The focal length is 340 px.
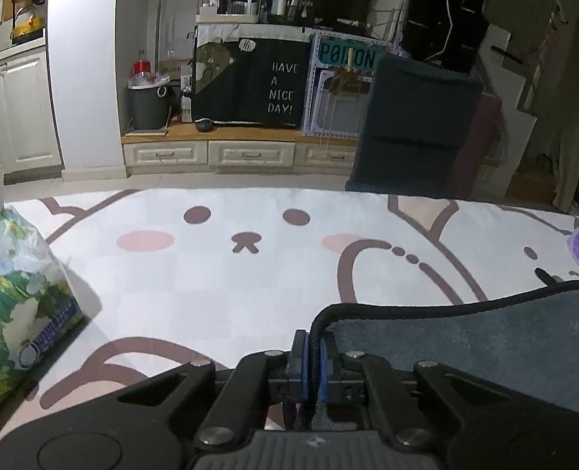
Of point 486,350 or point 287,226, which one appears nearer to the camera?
point 486,350

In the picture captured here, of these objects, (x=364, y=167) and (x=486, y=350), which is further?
(x=364, y=167)

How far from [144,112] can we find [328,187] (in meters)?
1.146

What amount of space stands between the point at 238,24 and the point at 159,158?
2.825 feet

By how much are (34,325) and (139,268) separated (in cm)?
9.8

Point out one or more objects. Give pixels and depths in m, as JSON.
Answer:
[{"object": "dark chair", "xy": [415, 122], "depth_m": 0.921}, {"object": "grey-blue towel", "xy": [473, 337], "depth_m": 0.198}, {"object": "white cartoon-print table cover", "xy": [227, 274], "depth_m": 0.239}]

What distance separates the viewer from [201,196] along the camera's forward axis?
1.045ft

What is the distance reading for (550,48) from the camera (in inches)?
57.02

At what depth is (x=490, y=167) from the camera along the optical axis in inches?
80.05

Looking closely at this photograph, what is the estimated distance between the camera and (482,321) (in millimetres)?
211

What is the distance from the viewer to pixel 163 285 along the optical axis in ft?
0.740

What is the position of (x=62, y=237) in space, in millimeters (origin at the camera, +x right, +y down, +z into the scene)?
(-207, -2, 254)

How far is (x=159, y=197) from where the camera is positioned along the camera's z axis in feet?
1.023

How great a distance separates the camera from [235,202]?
0.315 m

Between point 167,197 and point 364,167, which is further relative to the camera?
point 364,167

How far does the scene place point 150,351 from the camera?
7.18 inches

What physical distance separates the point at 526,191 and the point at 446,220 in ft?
8.348

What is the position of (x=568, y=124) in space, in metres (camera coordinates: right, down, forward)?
(2.335, -1.017, 1.996)
